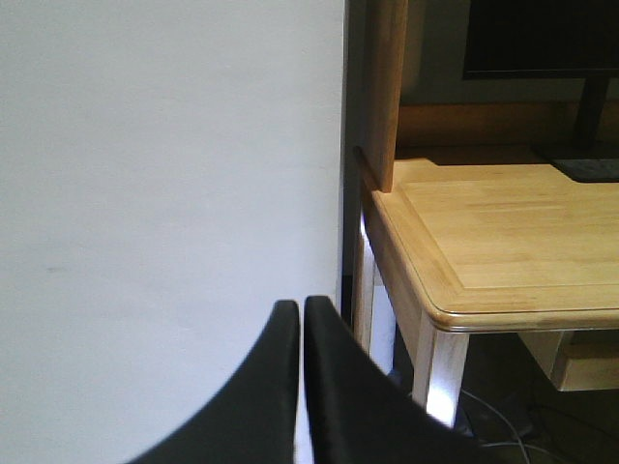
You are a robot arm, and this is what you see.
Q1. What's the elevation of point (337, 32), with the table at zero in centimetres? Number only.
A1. 22.9

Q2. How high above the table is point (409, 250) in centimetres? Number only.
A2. 0.0

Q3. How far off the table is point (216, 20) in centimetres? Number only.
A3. 24.5

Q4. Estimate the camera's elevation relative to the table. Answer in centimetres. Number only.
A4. 28.9

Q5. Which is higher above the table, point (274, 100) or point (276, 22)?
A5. point (276, 22)

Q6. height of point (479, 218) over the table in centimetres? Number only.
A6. 0.0

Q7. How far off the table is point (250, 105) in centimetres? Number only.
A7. 13.5

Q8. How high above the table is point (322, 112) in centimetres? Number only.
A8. 12.4

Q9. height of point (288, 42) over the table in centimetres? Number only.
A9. 21.8

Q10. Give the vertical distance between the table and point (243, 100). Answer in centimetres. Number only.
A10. 14.2

